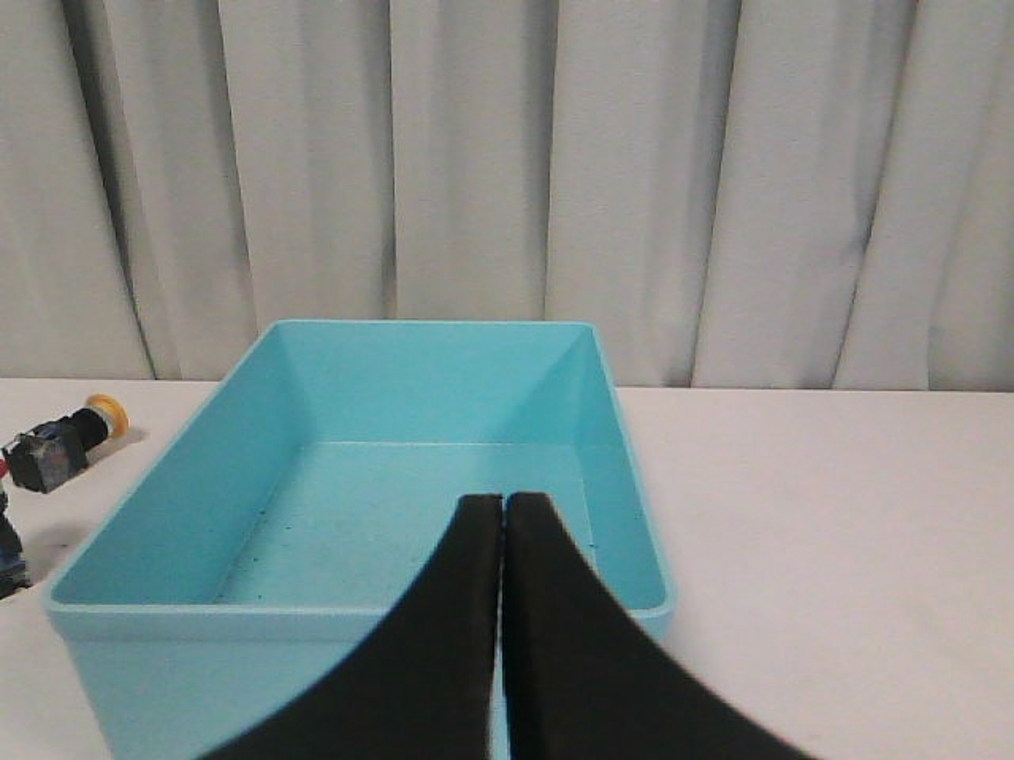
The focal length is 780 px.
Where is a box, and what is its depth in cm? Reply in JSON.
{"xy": [192, 626], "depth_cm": 28.5}
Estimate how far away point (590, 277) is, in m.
0.656
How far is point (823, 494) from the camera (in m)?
0.547
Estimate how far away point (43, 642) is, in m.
0.409
